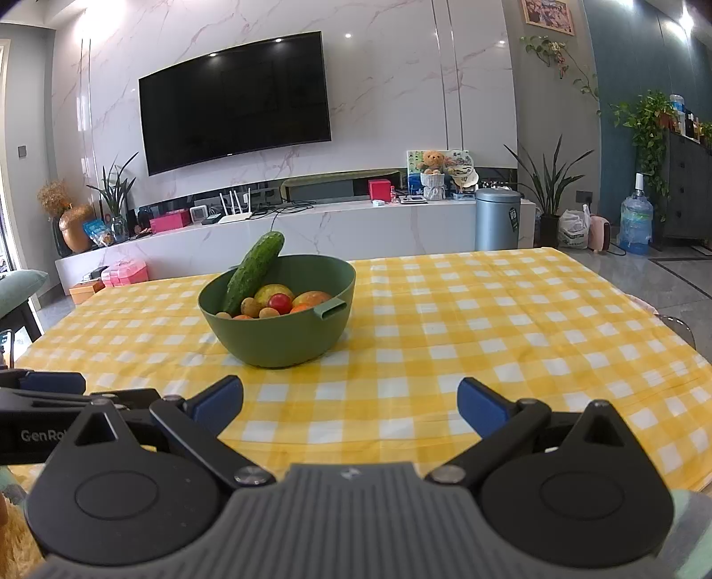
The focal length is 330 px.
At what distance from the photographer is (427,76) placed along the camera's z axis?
166.2 centimetres

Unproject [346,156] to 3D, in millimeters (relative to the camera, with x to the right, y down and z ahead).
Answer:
(-30, -869, 1899)

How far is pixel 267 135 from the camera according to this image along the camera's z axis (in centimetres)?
174.5

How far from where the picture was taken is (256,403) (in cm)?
32.4

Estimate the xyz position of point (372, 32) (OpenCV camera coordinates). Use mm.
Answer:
(126, -1613, 1533)

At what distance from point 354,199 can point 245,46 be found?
121.2 cm

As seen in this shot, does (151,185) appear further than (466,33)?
Yes

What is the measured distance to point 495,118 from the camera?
5.761 ft

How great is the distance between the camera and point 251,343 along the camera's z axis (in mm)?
337

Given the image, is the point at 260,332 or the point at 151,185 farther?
the point at 151,185

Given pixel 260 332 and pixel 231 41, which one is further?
pixel 231 41

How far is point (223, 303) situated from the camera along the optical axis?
427mm

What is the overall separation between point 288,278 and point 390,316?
0.519 feet

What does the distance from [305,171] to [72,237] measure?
1.817 metres

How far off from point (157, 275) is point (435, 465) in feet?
7.186

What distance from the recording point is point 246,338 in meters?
0.333

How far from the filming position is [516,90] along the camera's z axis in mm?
1674

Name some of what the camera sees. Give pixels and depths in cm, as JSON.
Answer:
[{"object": "green bowl", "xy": [276, 343], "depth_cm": 33.9}, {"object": "cucumber", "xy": [254, 271], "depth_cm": 43.6}, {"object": "red tomato", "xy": [280, 303], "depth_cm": 39.8}]
